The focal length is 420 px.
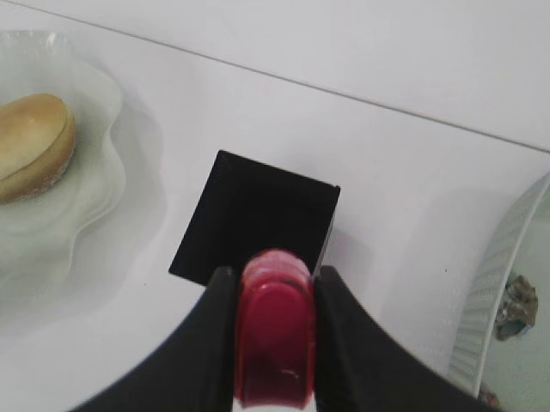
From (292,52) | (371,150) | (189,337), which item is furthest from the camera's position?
(292,52)

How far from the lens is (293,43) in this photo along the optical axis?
1.214ft

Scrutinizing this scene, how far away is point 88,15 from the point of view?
40.3cm

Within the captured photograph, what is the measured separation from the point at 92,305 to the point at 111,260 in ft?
0.120

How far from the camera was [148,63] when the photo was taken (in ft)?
1.248

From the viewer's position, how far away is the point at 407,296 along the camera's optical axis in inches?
12.06

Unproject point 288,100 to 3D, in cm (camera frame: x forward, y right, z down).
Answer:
(35.7, 1.0, -7.5)

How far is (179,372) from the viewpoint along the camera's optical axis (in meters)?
0.069

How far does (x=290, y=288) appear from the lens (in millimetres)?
97

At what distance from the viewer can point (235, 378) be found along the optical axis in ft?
0.327

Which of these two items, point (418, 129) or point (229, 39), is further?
point (229, 39)

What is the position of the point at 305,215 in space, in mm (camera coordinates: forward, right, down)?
(221, 15, 13)

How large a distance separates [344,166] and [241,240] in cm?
14.3

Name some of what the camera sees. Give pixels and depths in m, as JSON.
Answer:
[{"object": "small red pencil sharpener", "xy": [275, 340], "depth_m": 0.100}]

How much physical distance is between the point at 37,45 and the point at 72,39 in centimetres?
5.2

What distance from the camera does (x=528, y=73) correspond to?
33.8 cm

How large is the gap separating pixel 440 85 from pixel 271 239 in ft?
0.703

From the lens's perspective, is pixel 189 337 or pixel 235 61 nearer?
pixel 189 337
